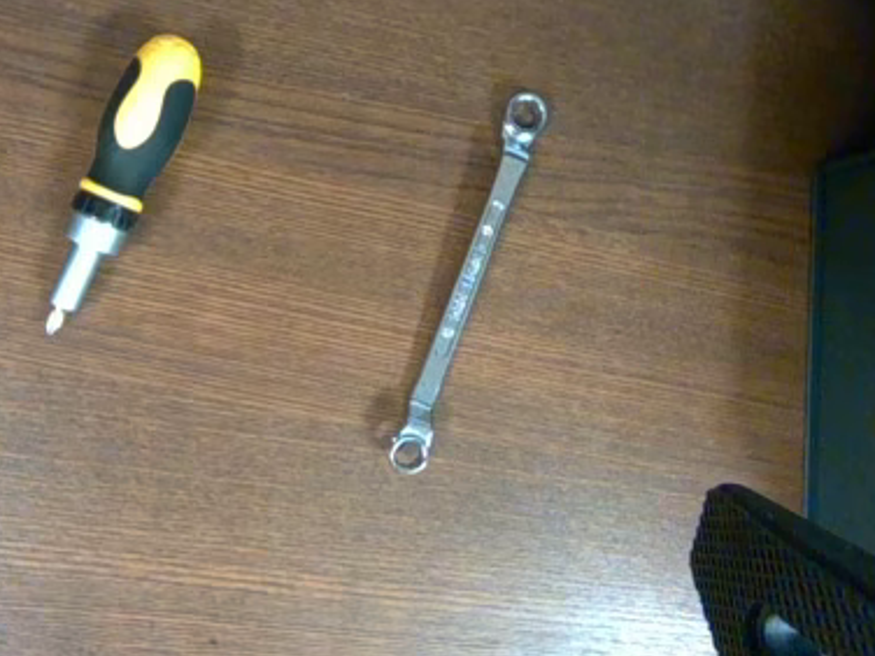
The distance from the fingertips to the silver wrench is 22 cm.
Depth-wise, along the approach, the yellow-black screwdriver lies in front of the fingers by 19 cm.
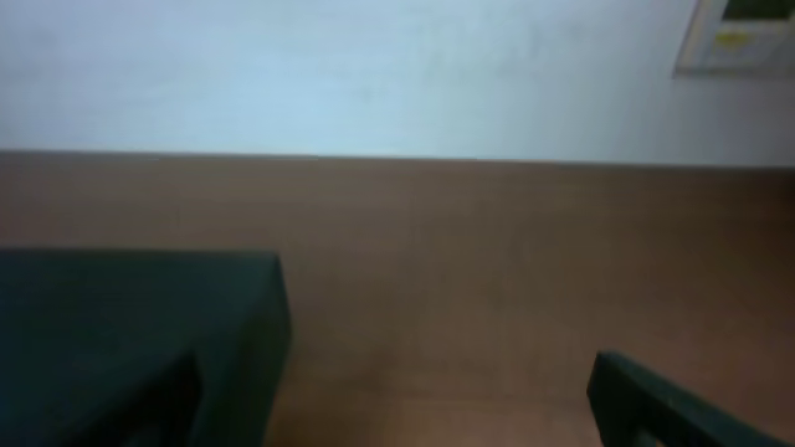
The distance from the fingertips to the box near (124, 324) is 20 cm.
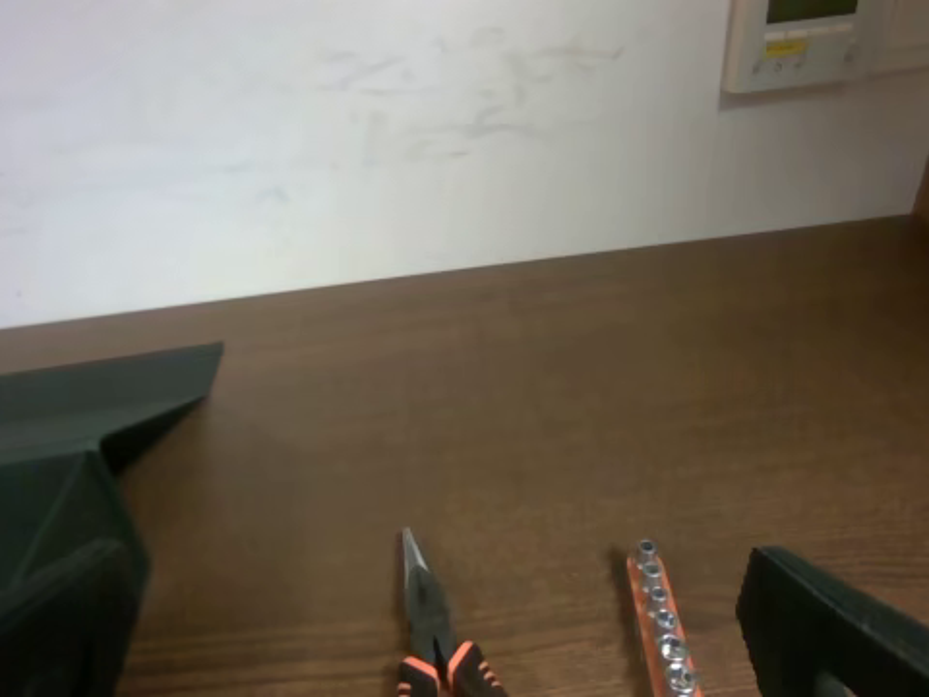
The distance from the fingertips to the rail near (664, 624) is 21 cm.
